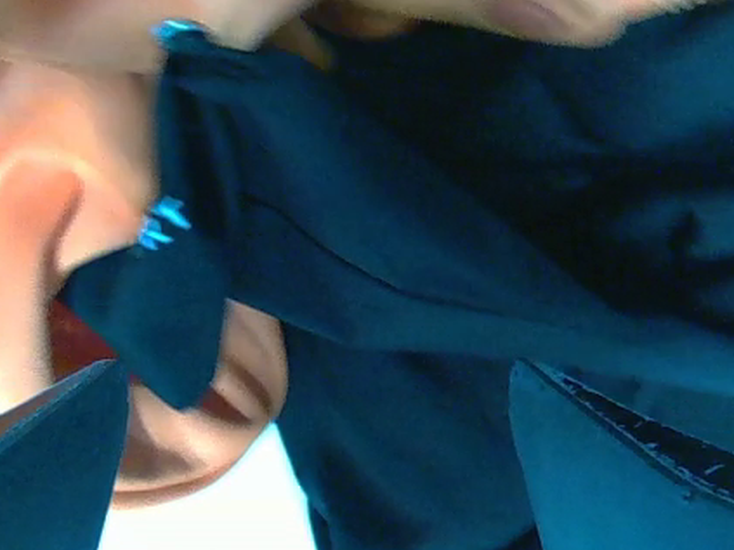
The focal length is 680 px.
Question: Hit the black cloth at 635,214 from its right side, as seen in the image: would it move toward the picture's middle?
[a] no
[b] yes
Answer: [b] yes

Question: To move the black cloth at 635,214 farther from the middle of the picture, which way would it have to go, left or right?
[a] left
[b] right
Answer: [b] right

